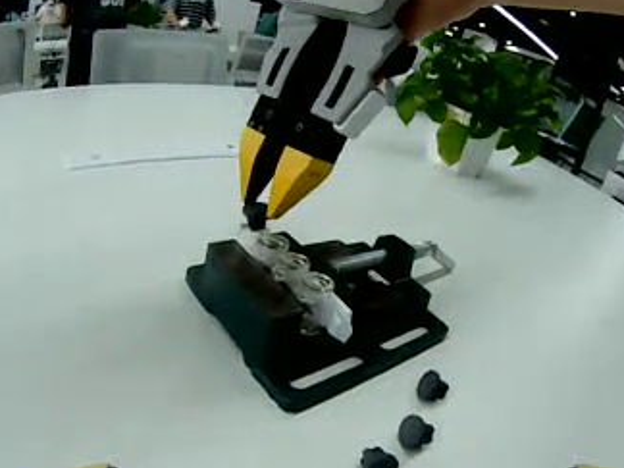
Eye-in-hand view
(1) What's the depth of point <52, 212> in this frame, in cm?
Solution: 32.9
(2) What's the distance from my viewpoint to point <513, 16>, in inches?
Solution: 188.6
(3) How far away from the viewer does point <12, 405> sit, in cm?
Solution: 15.4
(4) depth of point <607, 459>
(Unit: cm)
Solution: 19.7
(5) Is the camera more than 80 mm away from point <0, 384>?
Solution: yes
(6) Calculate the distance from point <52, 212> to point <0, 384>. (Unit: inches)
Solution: 8.2
